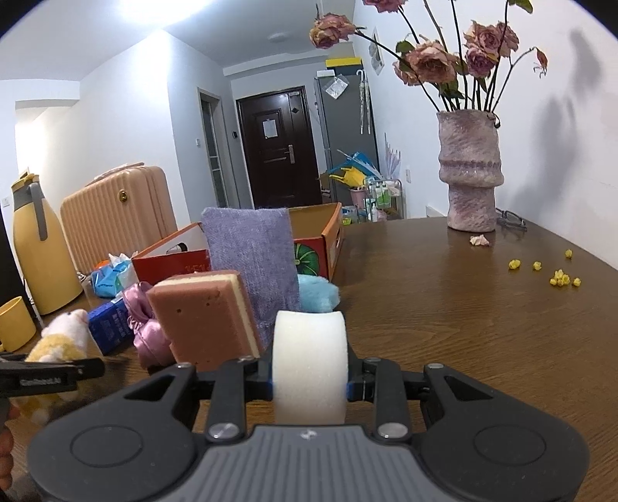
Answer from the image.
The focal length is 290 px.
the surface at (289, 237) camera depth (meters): 0.286
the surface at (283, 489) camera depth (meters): 0.040
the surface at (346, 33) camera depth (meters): 0.321
